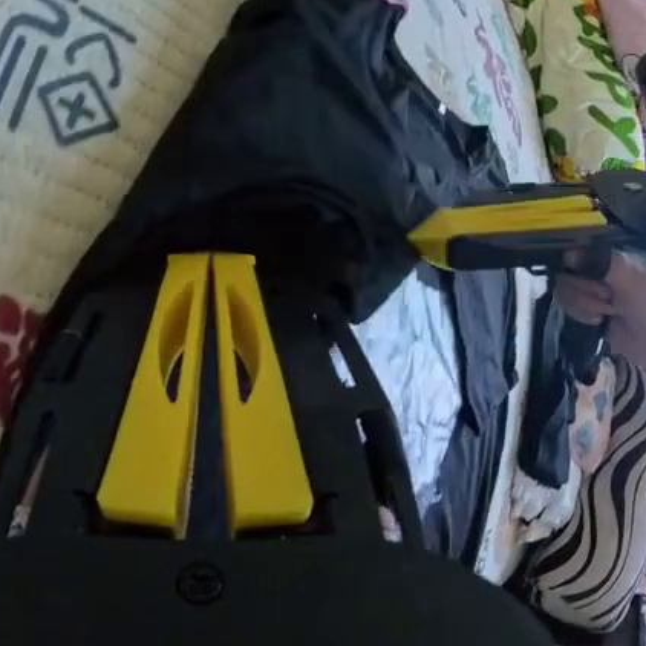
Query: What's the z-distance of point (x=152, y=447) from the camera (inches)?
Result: 2.8 in
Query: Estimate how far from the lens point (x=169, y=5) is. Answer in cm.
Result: 16.5 cm
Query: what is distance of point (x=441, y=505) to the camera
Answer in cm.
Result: 44.2 cm
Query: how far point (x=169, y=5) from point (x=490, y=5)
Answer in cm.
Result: 91.7 cm
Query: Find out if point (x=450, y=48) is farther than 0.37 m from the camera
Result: Yes
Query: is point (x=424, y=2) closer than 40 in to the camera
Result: Yes
